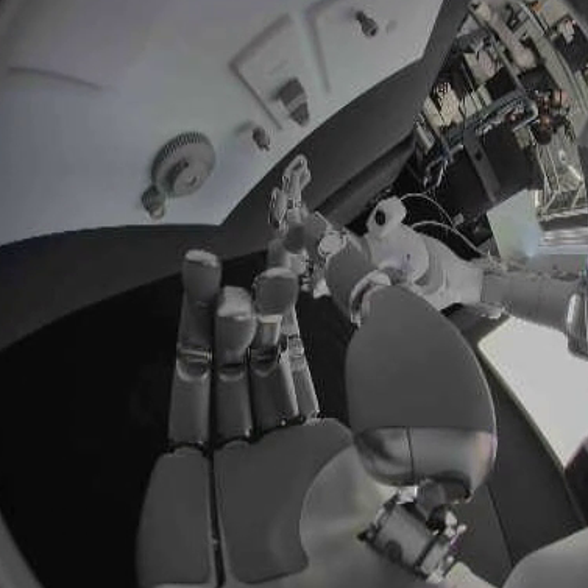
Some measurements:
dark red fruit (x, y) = Can't see any dark red fruit
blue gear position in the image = Not in view
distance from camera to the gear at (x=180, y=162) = 15.8 centimeters
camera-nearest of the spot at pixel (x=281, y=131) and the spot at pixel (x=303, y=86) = The spot at pixel (x=303, y=86)
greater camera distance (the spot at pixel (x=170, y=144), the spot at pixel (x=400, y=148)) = The spot at pixel (x=400, y=148)
